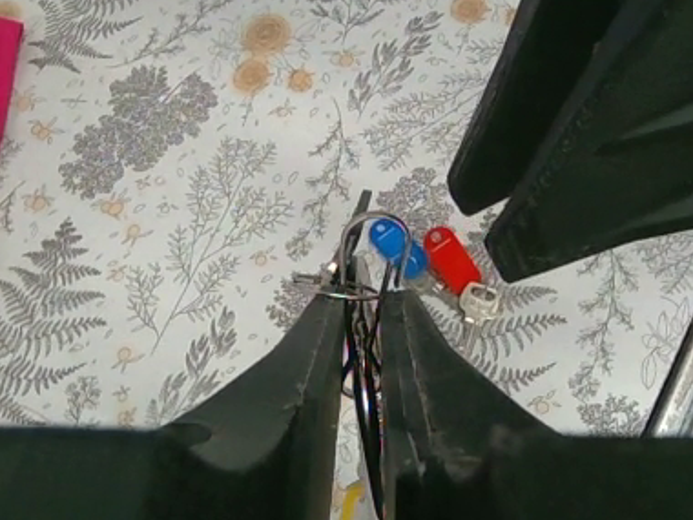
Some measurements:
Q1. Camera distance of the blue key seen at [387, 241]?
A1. Around 46.7 centimeters

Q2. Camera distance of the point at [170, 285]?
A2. Around 48.5 centimeters

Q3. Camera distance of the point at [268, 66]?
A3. Around 54.3 centimeters

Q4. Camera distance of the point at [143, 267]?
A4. Around 49.3 centimeters

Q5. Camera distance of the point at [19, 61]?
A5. Around 57.7 centimeters

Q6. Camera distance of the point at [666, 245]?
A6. Around 44.9 centimeters

